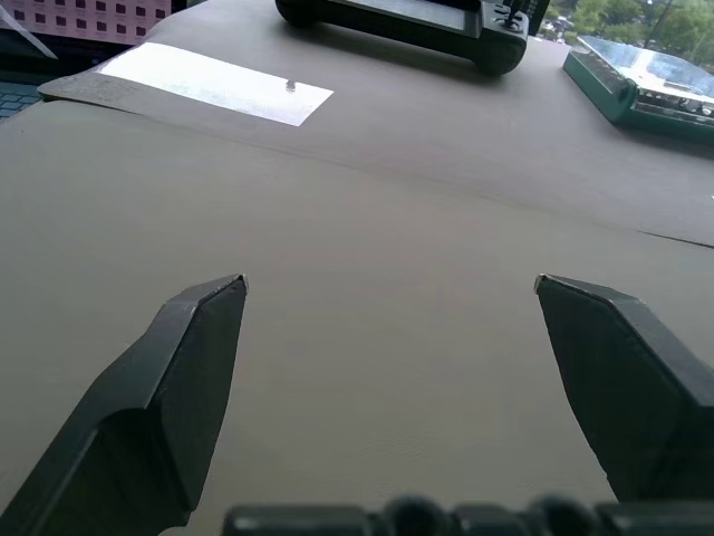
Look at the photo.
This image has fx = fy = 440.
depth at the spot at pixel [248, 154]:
24.1 cm
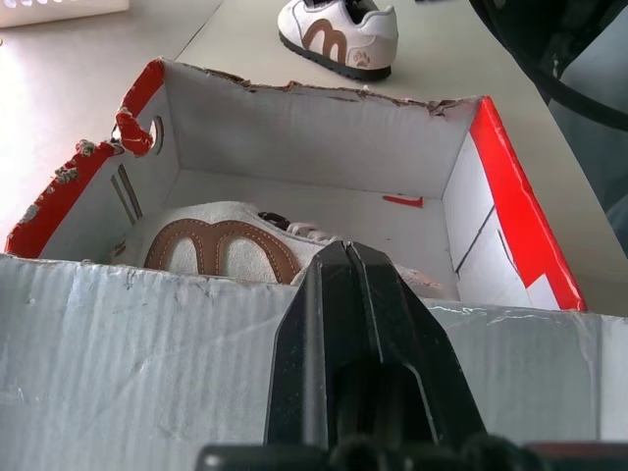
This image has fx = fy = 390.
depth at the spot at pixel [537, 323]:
10.3 cm
